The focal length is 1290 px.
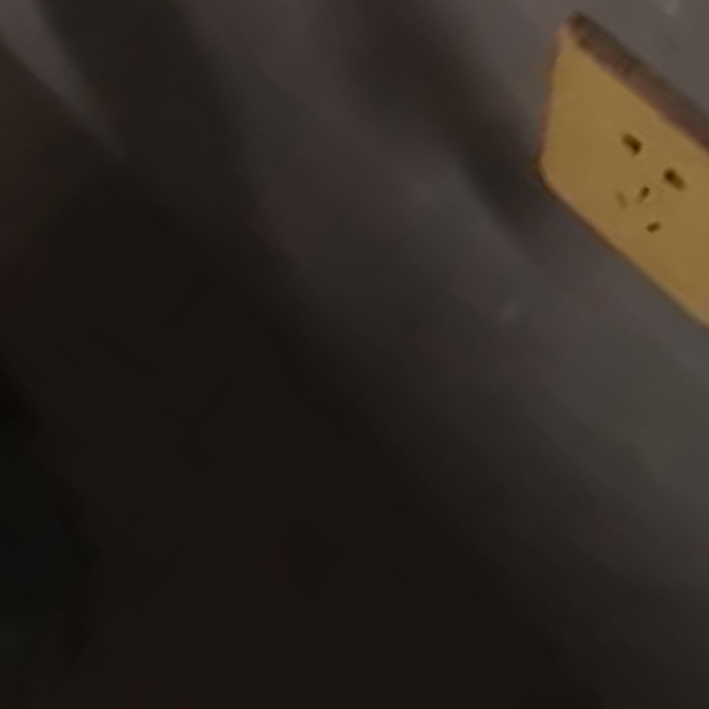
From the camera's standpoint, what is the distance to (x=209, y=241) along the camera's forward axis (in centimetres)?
115.0

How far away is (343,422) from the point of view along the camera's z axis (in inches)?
47.36

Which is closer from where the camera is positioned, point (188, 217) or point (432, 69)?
point (432, 69)

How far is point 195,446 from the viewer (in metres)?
1.20

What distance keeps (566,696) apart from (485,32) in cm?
84.9

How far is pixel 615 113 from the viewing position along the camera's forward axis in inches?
14.60

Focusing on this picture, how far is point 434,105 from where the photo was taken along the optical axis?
0.50m

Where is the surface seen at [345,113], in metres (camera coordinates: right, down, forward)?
(-0.004, -0.115, 0.603)

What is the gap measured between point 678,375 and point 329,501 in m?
0.73

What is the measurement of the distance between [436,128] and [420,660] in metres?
0.74

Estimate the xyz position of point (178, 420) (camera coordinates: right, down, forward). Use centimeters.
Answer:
(-16.2, 5.8, 120.5)

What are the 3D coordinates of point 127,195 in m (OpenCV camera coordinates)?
(-0.210, -0.147, 1.184)

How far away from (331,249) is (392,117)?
0.24 m

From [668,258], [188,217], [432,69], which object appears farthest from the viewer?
[188,217]

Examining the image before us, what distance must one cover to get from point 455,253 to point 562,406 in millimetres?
97

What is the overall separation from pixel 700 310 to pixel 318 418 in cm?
80.6

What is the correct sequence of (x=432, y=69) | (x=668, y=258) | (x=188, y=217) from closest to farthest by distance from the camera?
(x=668, y=258)
(x=432, y=69)
(x=188, y=217)

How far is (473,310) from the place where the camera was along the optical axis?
0.66m

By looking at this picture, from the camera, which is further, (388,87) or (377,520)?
(377,520)

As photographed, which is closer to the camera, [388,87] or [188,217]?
[388,87]

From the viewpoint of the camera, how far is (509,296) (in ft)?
1.94

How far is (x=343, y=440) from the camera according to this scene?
1.21 meters

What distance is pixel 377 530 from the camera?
1.20 metres
